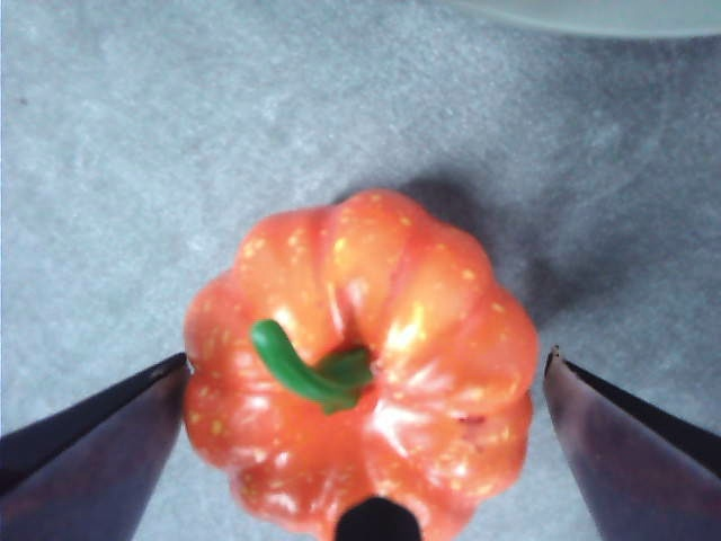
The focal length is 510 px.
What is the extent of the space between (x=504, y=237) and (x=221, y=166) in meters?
0.085

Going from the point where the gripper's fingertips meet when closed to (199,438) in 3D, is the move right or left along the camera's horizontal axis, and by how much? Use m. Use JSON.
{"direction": "left", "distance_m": 0.033}

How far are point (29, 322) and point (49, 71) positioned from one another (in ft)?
0.261

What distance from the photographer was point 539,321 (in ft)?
0.476

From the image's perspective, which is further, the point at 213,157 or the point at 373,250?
the point at 213,157

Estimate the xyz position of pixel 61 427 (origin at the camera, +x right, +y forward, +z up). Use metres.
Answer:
(-0.046, 0.076, -0.024)

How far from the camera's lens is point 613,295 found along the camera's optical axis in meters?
0.142

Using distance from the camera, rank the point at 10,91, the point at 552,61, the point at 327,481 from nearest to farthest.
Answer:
the point at 327,481, the point at 552,61, the point at 10,91

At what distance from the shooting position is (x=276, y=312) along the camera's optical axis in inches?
3.76

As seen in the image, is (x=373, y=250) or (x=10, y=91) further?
(x=10, y=91)

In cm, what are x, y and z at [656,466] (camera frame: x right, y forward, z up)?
(4.2, 7.4, -2.9)

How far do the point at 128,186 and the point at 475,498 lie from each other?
0.137 meters

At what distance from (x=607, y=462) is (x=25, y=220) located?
174 millimetres

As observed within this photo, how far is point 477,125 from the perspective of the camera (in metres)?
0.140

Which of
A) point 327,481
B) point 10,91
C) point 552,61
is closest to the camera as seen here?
point 327,481

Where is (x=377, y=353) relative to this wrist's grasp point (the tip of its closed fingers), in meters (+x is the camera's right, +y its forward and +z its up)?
(0.002, -0.040, 0.010)

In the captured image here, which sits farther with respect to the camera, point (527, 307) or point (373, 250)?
point (527, 307)

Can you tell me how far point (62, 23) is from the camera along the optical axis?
151 mm

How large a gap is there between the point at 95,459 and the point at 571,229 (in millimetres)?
123

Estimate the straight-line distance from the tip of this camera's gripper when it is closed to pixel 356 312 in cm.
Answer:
4.4

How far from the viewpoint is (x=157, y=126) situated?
15.2 centimetres

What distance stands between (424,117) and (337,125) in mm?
25

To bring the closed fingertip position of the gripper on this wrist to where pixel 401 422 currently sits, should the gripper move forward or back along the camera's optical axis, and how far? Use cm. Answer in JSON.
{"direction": "back", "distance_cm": 3.8}

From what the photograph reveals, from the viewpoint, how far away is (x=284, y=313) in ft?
0.311

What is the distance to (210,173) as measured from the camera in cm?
15.1

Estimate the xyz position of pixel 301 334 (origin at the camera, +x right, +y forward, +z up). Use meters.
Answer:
(-0.013, 0.093, -0.012)

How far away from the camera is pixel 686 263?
13.8cm
